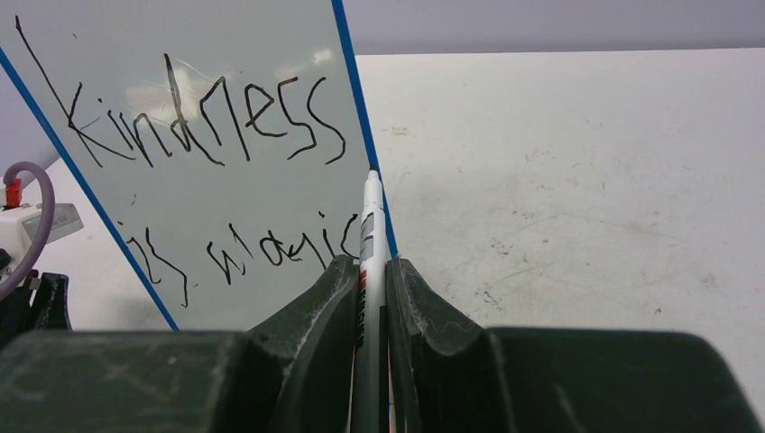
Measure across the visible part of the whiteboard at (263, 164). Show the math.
Actual size ≈ 21.4 cm
Opposite edges: (68, 164), (377, 164)
Size in pixels = 377 - 68 = 309 px
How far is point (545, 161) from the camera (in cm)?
45.1
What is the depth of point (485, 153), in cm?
47.8
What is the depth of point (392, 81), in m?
0.629
